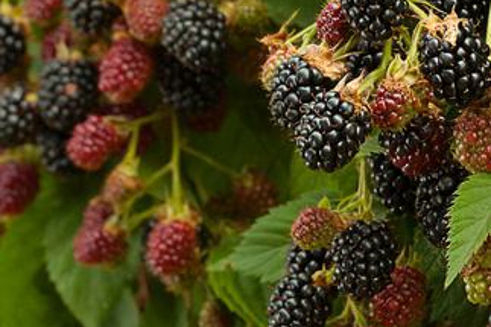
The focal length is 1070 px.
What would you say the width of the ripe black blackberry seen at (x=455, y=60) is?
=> ~0.7 in
